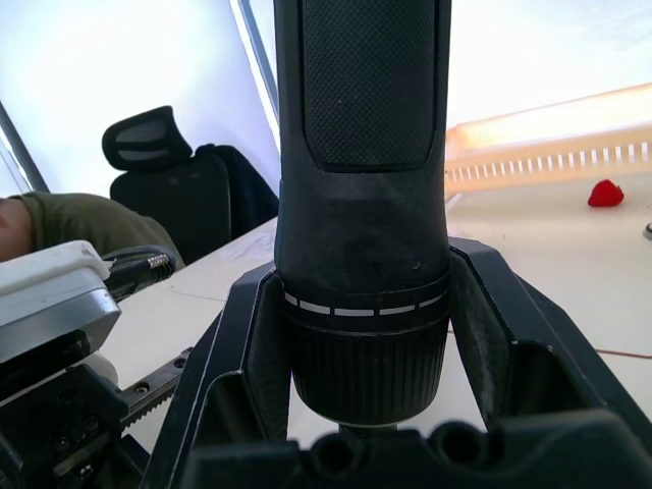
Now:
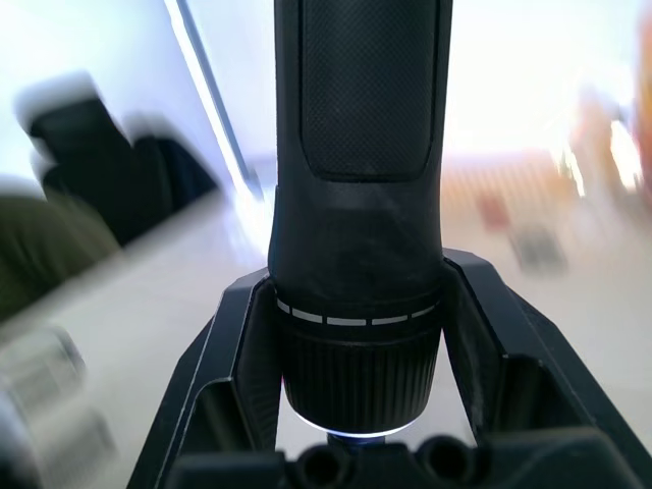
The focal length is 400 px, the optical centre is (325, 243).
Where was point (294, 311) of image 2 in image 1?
on the gripper
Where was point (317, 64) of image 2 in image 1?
on the gripper
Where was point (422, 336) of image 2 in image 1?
on the gripper
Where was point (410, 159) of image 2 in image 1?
on the gripper
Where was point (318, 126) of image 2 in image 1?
on the gripper
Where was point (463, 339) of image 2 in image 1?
on the gripper
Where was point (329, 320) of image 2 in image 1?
moved
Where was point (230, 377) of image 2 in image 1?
on the gripper
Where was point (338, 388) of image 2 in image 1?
on the gripper
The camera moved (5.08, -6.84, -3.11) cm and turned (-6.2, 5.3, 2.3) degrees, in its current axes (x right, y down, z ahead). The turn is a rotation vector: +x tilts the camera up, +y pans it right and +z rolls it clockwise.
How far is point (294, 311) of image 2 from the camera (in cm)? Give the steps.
Match in image 1: it moves with the camera, so can't triangulate
Depth by eye ≈ 7.9 cm
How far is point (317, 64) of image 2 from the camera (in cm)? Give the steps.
Match in image 1: it moves with the camera, so can't triangulate
Depth by eye ≈ 6.7 cm
